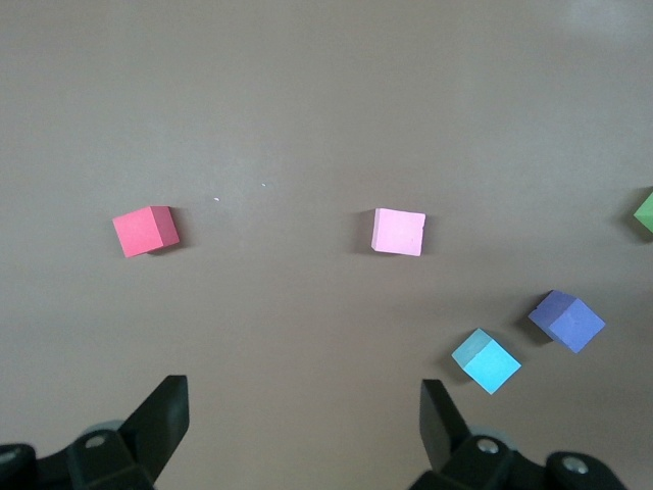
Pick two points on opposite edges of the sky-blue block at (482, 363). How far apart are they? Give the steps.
True size ≈ 5.9 cm
Opposite edges: (471, 376), (499, 346)
Apparent size = √((499 - 471)² + (376 - 346)²) = 41 px
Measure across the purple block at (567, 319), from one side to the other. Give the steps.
True size ≈ 6.5 cm
Opposite edges: (551, 337), (583, 302)
Apparent size = √((583 - 551)² + (337 - 302)²) = 47 px
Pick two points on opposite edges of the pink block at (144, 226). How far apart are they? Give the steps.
True size ≈ 6.1 cm
Opposite edges: (139, 209), (152, 250)
Apparent size = √((152 - 139)² + (250 - 209)²) = 43 px
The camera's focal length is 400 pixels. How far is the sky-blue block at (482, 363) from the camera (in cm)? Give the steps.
Distance = focal length × true size / apparent size = 400 × 5.9 / 41 = 57.6 cm
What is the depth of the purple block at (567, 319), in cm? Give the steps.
Distance = focal length × true size / apparent size = 400 × 6.5 / 47 = 55.3 cm
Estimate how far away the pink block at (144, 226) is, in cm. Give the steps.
Distance = focal length × true size / apparent size = 400 × 6.1 / 43 = 56.7 cm
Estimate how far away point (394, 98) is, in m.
0.591
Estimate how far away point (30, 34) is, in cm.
59.5
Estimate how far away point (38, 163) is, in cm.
61.5
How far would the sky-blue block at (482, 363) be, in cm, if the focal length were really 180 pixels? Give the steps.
Distance = focal length × true size / apparent size = 180 × 5.9 / 41 = 25.9 cm
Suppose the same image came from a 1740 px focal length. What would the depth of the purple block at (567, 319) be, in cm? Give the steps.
Distance = focal length × true size / apparent size = 1740 × 6.5 / 47 = 240.6 cm
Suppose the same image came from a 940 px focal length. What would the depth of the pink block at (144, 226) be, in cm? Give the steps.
Distance = focal length × true size / apparent size = 940 × 6.1 / 43 = 133.3 cm
